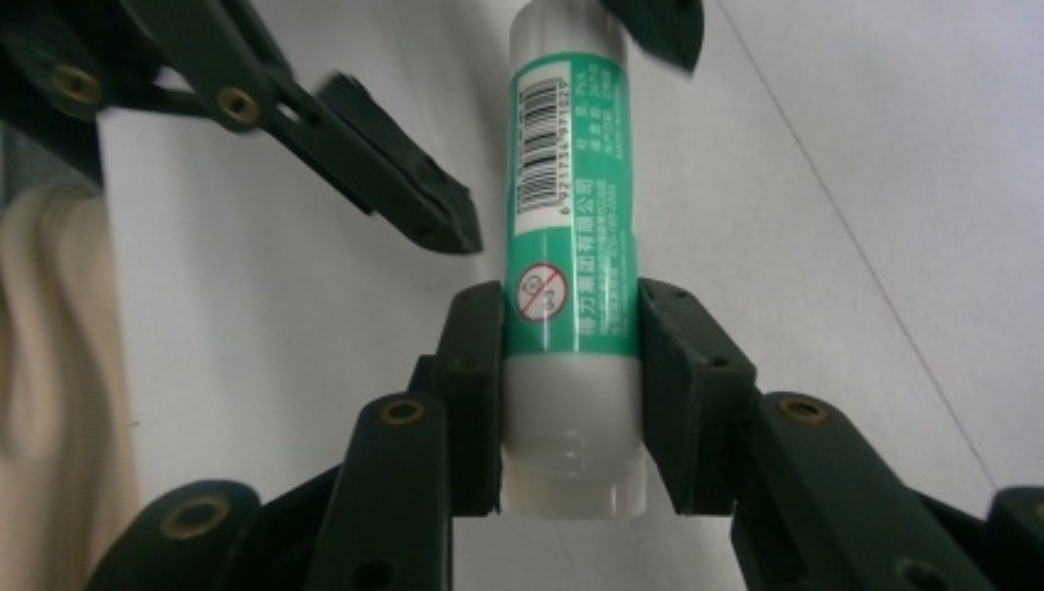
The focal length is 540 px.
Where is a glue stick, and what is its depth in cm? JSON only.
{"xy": [574, 461], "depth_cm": 7.3}
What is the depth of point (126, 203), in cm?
17.2
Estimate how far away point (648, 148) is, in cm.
14.5
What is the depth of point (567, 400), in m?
0.074
